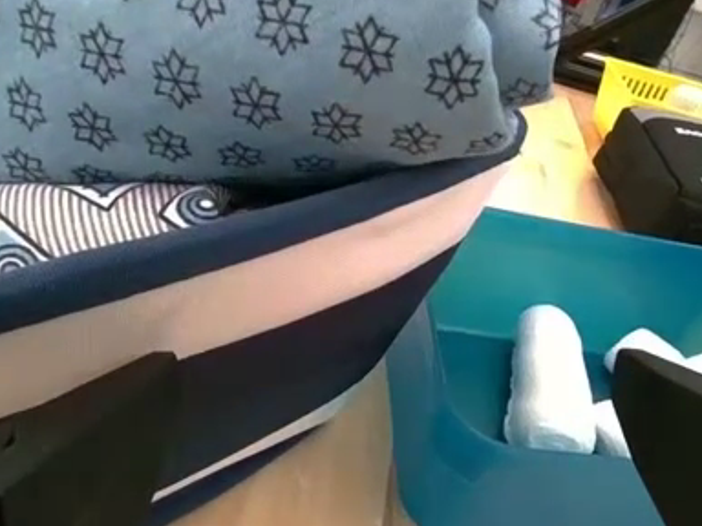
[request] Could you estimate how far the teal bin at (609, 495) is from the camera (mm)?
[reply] 180 mm
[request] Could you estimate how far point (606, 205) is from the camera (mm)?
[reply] 438 mm
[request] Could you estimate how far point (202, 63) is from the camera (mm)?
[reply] 103 mm
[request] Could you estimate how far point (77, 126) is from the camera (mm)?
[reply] 115 mm
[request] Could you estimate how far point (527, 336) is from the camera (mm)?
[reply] 261 mm
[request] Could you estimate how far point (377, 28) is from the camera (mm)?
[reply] 95 mm
